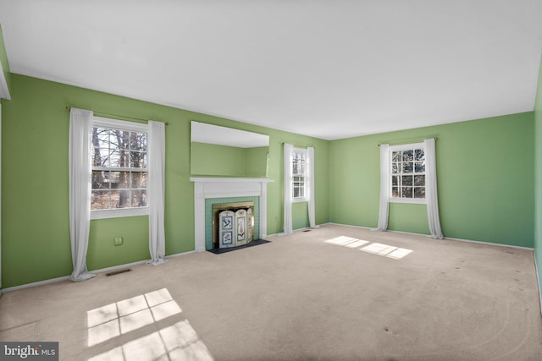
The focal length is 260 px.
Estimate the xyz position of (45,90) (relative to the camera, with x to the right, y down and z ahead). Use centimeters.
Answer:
(-280, -111, 319)

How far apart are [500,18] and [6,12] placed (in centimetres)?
379

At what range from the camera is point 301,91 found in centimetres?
365

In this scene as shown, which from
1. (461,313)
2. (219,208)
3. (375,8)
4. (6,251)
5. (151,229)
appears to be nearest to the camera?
(375,8)

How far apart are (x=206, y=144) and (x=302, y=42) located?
2866mm

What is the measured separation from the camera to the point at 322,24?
2.09m

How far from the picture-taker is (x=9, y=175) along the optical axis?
2.97 meters

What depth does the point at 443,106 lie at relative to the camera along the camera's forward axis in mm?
4375

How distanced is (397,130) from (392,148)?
441mm

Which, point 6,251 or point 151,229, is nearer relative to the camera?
point 6,251

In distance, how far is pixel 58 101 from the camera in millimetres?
3279

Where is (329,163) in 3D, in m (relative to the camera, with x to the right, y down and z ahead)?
(1.75, -0.50, 7.68)

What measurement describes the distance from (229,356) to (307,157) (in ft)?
18.3

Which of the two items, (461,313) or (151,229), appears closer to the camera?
(461,313)

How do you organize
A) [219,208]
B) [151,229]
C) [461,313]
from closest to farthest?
[461,313], [151,229], [219,208]

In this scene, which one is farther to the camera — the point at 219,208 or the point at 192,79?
the point at 219,208

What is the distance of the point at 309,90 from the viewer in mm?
3580

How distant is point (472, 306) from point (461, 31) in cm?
257

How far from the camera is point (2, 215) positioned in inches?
115

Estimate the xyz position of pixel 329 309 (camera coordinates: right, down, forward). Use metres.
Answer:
(0.57, 1.25, 2.51)

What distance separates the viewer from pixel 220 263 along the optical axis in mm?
3977

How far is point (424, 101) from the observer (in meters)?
4.10

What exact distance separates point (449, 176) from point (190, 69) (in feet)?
18.0
